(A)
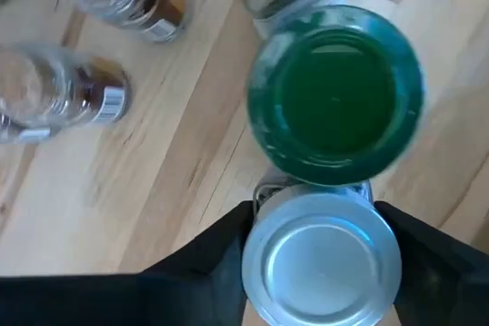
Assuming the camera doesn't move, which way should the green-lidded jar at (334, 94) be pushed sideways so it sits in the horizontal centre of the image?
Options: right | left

left

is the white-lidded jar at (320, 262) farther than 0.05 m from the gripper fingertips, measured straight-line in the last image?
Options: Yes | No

No

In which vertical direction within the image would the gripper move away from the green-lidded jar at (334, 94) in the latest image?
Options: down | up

down

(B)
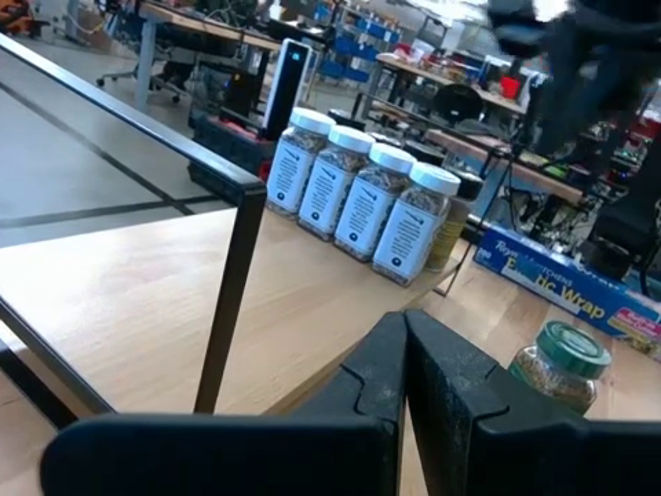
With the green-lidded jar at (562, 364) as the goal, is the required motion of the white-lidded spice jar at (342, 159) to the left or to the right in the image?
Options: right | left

right

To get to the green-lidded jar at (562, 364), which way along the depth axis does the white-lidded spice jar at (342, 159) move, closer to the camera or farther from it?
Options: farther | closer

closer

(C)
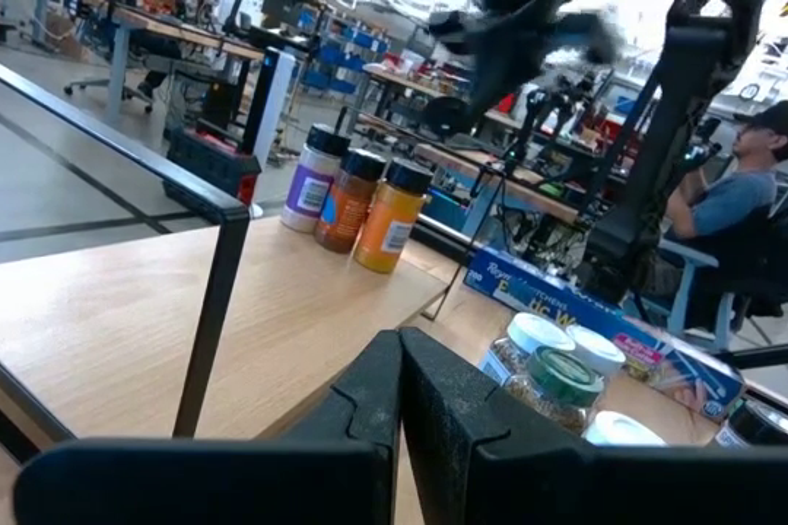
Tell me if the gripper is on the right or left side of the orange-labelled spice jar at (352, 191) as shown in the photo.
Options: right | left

right

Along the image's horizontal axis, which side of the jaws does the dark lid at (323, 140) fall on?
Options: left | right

left

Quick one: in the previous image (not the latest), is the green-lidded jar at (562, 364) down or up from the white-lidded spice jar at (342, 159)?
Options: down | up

down

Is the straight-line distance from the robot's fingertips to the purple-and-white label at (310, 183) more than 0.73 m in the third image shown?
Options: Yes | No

No

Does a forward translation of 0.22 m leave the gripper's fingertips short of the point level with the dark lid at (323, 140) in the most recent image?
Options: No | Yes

Yes

